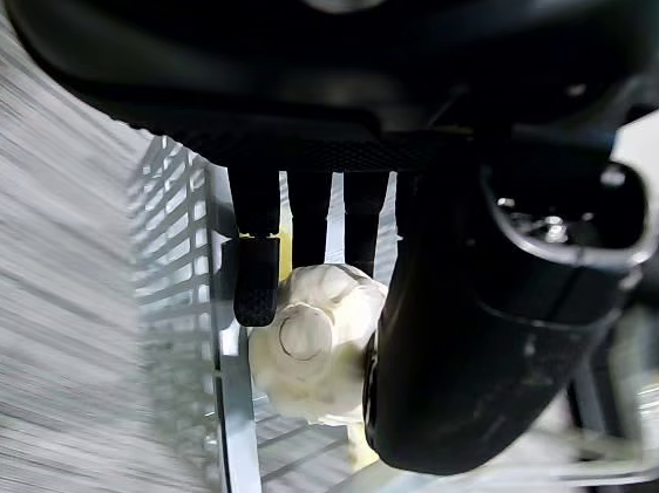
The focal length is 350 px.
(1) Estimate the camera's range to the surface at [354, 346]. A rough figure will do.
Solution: ~0.12 m
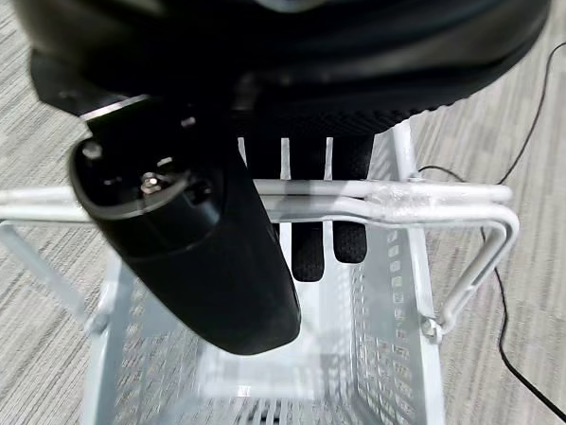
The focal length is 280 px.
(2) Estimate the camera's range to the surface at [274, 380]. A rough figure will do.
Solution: ~0.40 m
